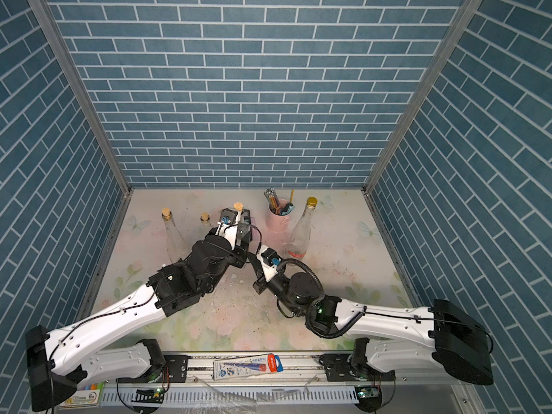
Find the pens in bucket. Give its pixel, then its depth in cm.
(275, 206), 101.0 cm
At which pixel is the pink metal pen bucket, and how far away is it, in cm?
(276, 224), 101.4 cm
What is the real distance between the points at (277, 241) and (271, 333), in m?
0.36
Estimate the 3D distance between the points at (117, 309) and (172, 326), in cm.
44.5
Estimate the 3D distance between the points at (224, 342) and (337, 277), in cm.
47.4
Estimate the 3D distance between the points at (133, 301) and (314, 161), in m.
0.96
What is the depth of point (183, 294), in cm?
46.6
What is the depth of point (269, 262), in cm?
59.5
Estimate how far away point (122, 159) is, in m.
1.14
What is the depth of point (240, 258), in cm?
59.5
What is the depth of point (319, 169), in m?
1.19
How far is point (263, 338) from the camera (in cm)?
81.4
